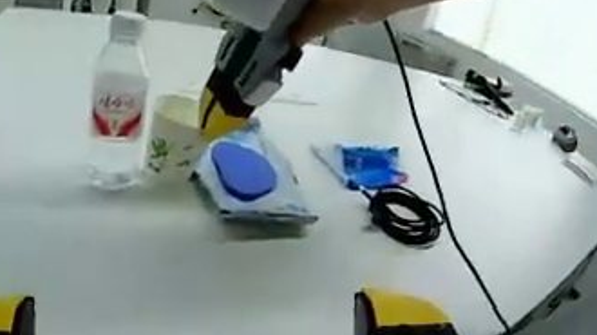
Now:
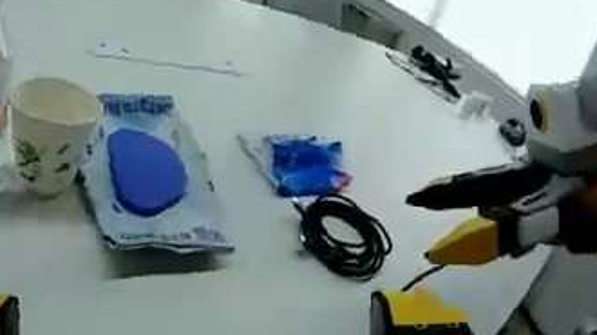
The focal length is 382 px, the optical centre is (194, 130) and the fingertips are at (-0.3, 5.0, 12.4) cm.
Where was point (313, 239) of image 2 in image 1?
[380, 217]
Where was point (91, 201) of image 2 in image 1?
[206, 189]
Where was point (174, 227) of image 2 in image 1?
[271, 205]
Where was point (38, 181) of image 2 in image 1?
[163, 173]
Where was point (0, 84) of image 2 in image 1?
[143, 96]
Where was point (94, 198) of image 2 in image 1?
[209, 186]
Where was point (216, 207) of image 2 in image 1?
[301, 194]
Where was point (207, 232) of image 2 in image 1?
[297, 207]
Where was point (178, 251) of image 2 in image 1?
[276, 219]
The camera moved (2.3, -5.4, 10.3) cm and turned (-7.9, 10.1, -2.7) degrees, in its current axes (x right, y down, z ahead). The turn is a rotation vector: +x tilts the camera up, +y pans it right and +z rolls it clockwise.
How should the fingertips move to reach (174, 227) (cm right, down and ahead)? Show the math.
Same point in image 1: (271, 205)
Lens distortion: small
With the camera's turn undone = (271, 205) rotated by (7.9, -10.1, 2.7) degrees = (200, 152)
Shift in y = 152 - 227 = -75 px
Pixels from centre = 152 - 130 = 22 px
Depth = (focal length * move down - pixels from centre * move ahead) / shift = (382 * (-5.4) - 22 * 10.3) / (-75) = (-2062.8 - 226.6) / (-75) = -2289.4 / (-75) = 30.5 cm
Right of the camera ≈ -1.6 cm
Down from the camera ≈ 7.9 cm
Offset = (right, down, depth) - fingertips = (-1.6, 7.9, 30.5) - (-0.3, 5.0, 12.4) = (-1.3, 2.9, 18.1) cm
Between the fingers? no
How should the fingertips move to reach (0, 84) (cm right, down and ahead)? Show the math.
Same point in image 1: (143, 96)
Lens distortion: too large to triangulate
Estimated depth ≈ 22.9 cm
Right of the camera ≈ -12.9 cm
Down from the camera ≈ -3.1 cm
Offset = (right, down, depth) - fingertips = (-12.9, -3.1, 22.9) - (-0.3, 5.0, 12.4) = (-12.6, -8.1, 10.5) cm
Between the fingers? no
